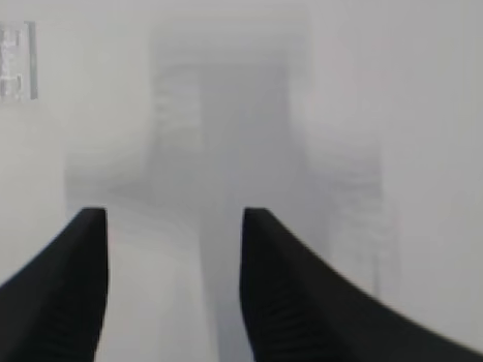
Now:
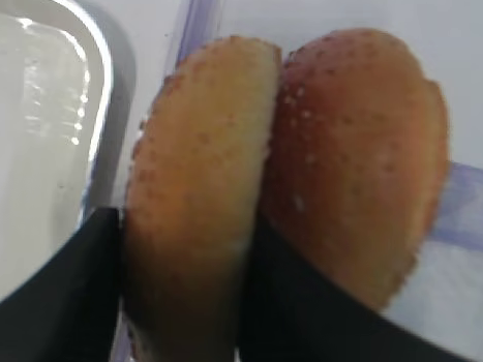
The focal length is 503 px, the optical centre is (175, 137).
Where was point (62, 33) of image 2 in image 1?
out of view
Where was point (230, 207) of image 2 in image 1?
moved
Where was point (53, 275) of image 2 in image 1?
on the gripper
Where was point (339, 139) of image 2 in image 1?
out of view
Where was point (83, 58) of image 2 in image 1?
out of view
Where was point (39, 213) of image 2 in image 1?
out of view
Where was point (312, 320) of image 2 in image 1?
on the gripper
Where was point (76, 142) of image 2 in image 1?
out of view
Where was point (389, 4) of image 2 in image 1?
out of view
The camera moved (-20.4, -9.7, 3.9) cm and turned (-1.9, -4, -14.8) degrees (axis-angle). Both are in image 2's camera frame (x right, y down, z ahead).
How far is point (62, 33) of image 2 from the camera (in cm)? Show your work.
Match in image 1: out of view, so can't triangulate
Depth ≈ 20.2 cm
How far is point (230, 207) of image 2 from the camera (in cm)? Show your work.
Match in image 1: it moved, so can't triangulate
Depth ≈ 9.2 cm
